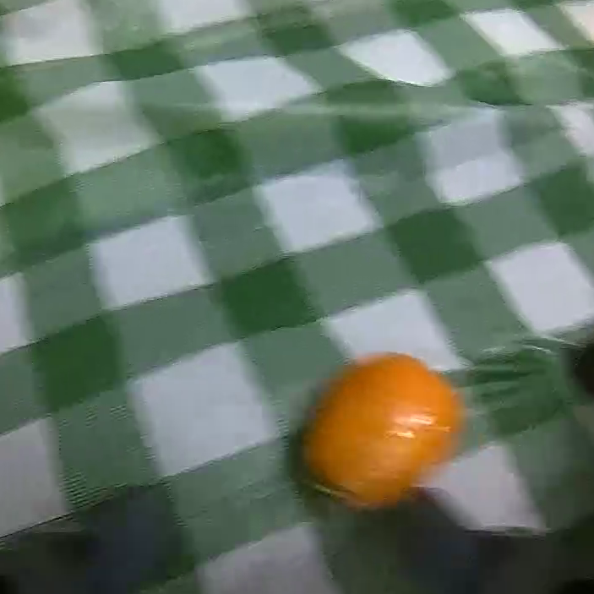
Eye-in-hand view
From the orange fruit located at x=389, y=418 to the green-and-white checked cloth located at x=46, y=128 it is 15.5 cm.
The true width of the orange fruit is 4.2 cm.
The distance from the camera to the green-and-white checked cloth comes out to 20.4 cm.
